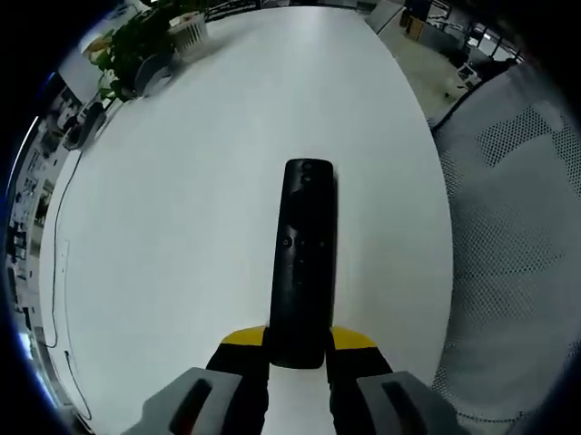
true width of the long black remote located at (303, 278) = 3.7 cm
